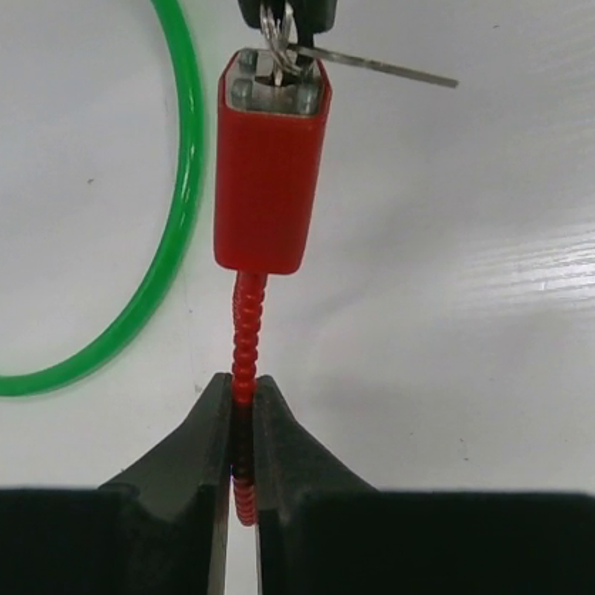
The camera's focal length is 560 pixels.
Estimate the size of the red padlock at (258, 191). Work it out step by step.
Actual span ≈ 3.5 cm
Opposite edges: (245, 270), (276, 86)
Span in the image = sqrt((276 - 245)^2 + (270 - 86)^2) = 187 px
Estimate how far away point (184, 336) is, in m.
0.267
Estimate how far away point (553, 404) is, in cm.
19.2
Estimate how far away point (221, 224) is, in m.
0.106
